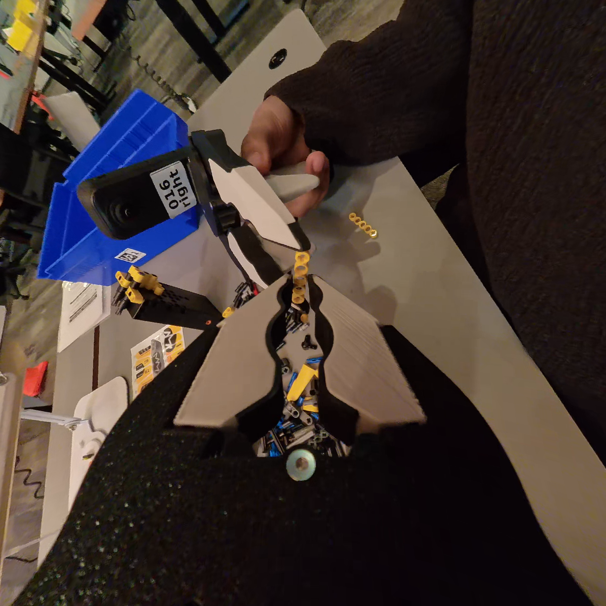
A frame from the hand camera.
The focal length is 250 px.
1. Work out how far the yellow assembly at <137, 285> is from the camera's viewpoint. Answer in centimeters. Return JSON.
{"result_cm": 25.0}
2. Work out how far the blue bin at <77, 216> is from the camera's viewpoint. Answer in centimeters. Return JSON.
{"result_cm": 50.5}
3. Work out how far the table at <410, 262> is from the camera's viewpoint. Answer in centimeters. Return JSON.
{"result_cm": 23.0}
